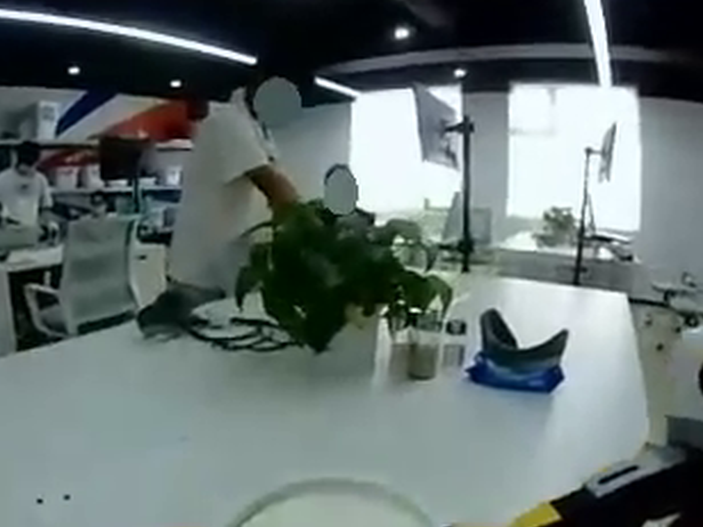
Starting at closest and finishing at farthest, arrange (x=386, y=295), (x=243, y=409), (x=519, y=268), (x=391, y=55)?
(x=243, y=409) < (x=386, y=295) < (x=519, y=268) < (x=391, y=55)

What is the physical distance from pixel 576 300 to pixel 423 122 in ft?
3.504

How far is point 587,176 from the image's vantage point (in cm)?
289.6

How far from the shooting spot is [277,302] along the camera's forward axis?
88.0cm

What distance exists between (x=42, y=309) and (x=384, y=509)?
2605 mm

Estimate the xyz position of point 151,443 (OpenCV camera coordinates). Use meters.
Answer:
(-0.271, 0.242, 0.583)

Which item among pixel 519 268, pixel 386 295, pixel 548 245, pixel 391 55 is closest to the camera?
pixel 386 295

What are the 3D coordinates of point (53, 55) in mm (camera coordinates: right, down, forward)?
(-3282, -2431, 4333)

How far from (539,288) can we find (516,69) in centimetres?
462.3

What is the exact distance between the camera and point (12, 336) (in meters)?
2.336

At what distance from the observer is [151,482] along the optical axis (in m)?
0.493

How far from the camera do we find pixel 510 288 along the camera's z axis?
68.61 inches

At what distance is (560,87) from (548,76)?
195 mm

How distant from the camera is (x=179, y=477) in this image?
50.9 centimetres

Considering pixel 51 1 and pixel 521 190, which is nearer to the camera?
pixel 51 1

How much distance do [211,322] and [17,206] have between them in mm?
3314

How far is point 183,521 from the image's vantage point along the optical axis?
42.8 cm

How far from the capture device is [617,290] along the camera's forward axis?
3065 mm

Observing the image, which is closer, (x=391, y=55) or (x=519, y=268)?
(x=519, y=268)

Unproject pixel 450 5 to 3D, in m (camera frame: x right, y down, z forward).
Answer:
(0.990, -2.538, 4.200)

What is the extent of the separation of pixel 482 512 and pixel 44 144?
5.624 m

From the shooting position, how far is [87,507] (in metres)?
0.426
